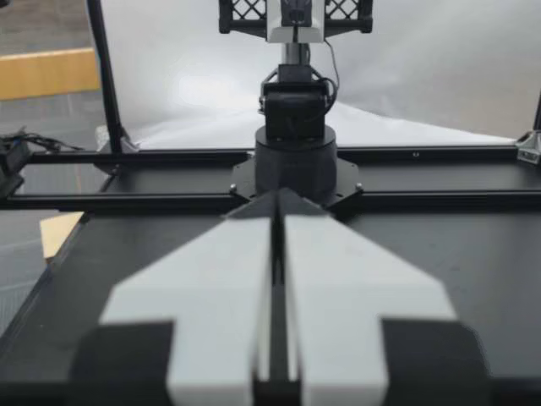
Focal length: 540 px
Depth check: which is nearer the camera, pixel (449, 16) or pixel (88, 65)?

pixel (449, 16)

I want the one farther from the camera, pixel (494, 196) or pixel (146, 49).

pixel (146, 49)

Depth of pixel (491, 176) from the viewer? Use centimeters.

about 85.1 cm

What distance separates pixel (65, 304) from the camera? Use centimeters.

about 58.6 cm

